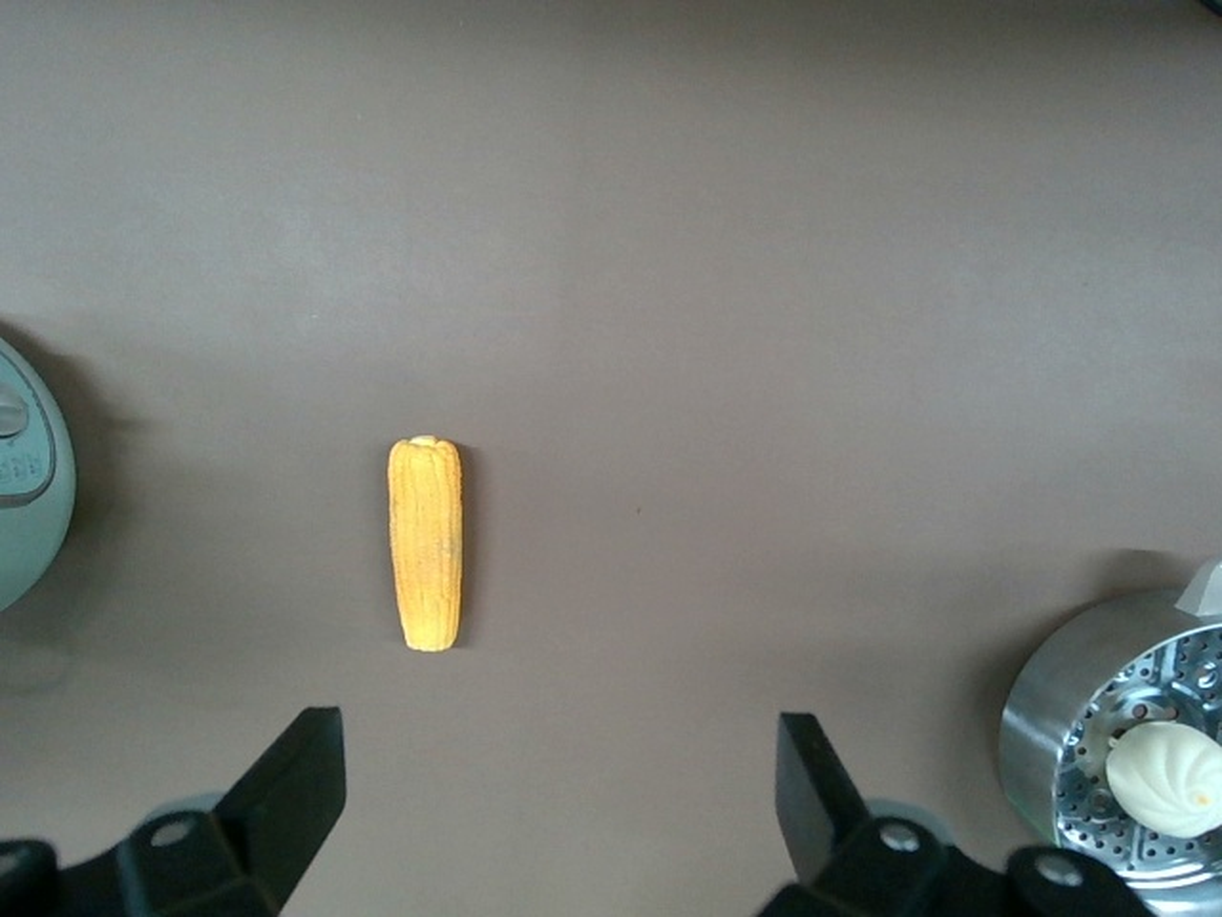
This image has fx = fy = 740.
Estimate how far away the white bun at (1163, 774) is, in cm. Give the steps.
True size ≈ 7.5 cm
Edges: (1163, 723), (1163, 833)
Size in the image = 833 - 723 = 110 px
Depth = focal length × true size / size in the image = 740 × 7.5 / 110 = 50.5 cm
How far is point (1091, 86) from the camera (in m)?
0.509
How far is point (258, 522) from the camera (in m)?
0.564
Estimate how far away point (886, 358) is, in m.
0.534
